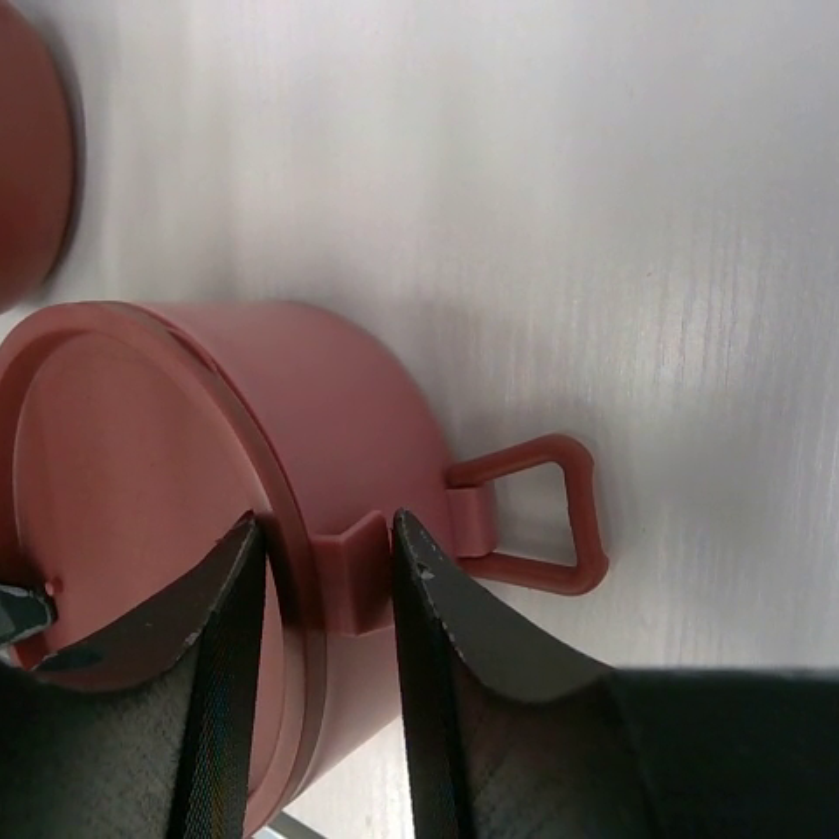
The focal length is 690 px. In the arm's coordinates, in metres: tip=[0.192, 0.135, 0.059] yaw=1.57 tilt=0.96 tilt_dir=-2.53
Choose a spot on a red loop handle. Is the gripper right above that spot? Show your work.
Red loop handle: pixel (561, 450)
Going straight down, the gripper lands at: (428, 486)
Offset right in the picture ~ 0.032 m
Offset up in the picture ~ 0.012 m
Picture right, in the arm's axes = (cos(yaw), sin(yaw)) = (cos(1.57), sin(1.57)) = (0.001, 1.000)
Picture up, in the arm's axes = (-sin(yaw), cos(yaw)) = (-1.000, 0.001)
Move = offset right * picture right + offset up * picture up = 0.032 * (0.001, 1.000) + 0.012 * (-1.000, 0.001) = (-0.012, 0.032) m
Target = tip + move = (0.192, 0.135) + (-0.012, 0.032) = (0.180, 0.167) m
Distance to move = sqrt((-0.012)**2 + 0.032**2) = 0.034 m
Lined up (within 0.02 m)? 0.034 >= 0.02, so no
